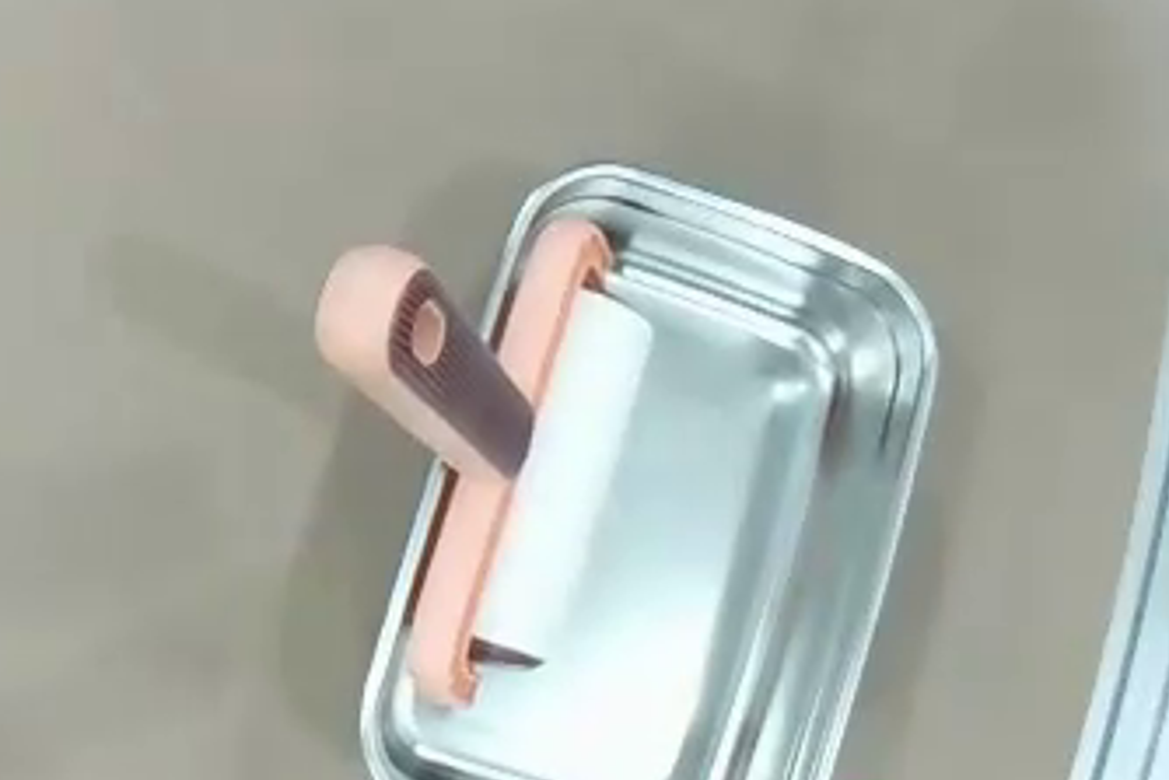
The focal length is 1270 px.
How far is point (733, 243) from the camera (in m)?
0.355
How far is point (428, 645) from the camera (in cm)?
32.1
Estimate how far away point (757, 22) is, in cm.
40.6
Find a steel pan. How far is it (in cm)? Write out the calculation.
Location: (673, 638)
Edges: (430, 469), (883, 604)
Size in the image = √((883 − 430)² + (604 − 469)²) = 473 px
Real size ≈ 12.9 cm
Depth = focal length × real size / size in the image = 1270 × 12.9 / 473 = 34.6 cm
